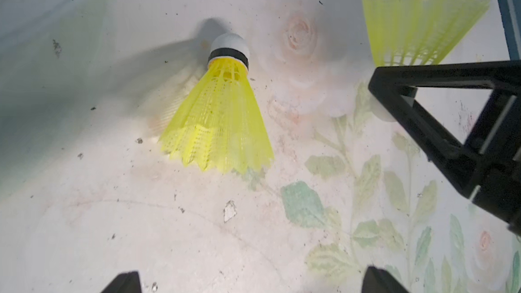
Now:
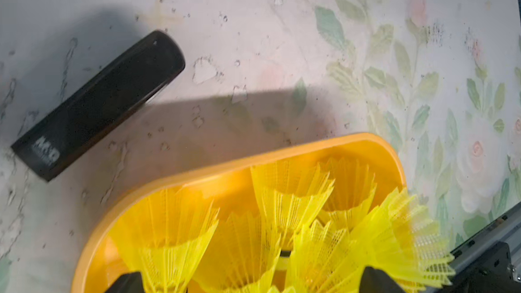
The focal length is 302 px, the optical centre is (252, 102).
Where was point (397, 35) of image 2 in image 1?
[385, 163]
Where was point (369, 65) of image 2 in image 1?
[358, 223]
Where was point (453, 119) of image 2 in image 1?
[457, 223]
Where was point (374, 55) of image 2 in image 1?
[361, 206]
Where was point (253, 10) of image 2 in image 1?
[195, 248]
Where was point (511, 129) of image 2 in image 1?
hidden
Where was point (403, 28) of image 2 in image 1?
[391, 149]
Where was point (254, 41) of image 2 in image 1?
[201, 292]
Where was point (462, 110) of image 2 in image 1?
[465, 206]
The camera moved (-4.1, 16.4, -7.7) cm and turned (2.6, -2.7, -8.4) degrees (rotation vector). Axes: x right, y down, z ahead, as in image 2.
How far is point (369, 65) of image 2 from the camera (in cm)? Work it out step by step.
In image 1: (358, 223)
Lens distortion: small, but non-square pixels can throw off triangulation
Depth ≈ 33.5 cm
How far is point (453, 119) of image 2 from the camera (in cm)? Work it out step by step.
In image 1: (457, 223)
Lens distortion: small, but non-square pixels can throw off triangulation
Depth ≈ 41.5 cm
